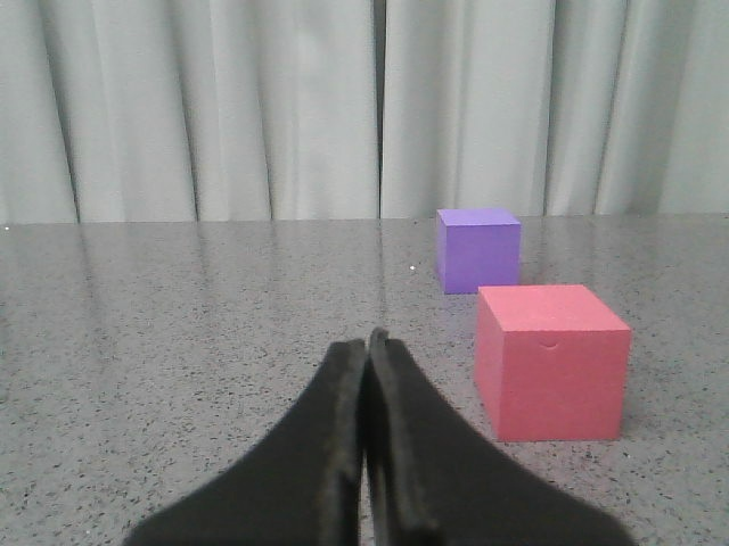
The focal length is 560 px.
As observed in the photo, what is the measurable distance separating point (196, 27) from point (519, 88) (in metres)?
0.40

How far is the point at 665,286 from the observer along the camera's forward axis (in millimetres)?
475

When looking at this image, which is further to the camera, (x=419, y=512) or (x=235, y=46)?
(x=235, y=46)

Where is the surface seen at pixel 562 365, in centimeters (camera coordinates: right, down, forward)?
(9.3, 5.6, 26.6)

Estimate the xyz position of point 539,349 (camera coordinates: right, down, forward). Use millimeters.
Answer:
(82, 48, 264)

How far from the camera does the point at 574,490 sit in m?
0.24

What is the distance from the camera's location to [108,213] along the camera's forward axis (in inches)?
29.15

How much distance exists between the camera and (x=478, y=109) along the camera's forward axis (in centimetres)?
69.0

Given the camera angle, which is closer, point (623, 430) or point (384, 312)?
point (623, 430)

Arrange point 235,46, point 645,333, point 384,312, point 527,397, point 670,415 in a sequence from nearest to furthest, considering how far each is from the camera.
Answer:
1. point 527,397
2. point 670,415
3. point 645,333
4. point 384,312
5. point 235,46

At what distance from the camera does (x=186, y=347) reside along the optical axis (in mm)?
388

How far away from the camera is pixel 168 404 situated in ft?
1.05

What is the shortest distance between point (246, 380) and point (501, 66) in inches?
19.87

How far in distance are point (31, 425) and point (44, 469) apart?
46mm

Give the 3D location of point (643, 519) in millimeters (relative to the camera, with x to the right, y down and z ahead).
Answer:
(112, 110, 228)

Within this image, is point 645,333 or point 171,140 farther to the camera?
point 171,140

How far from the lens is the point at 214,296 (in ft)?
1.57

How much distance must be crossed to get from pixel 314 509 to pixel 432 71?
0.67 metres

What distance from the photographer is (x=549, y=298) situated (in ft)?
0.97

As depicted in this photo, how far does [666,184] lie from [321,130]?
449mm

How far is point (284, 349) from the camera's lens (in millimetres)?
380

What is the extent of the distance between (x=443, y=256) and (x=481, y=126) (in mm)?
285

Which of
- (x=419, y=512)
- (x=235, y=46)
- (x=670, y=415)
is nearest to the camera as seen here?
(x=419, y=512)
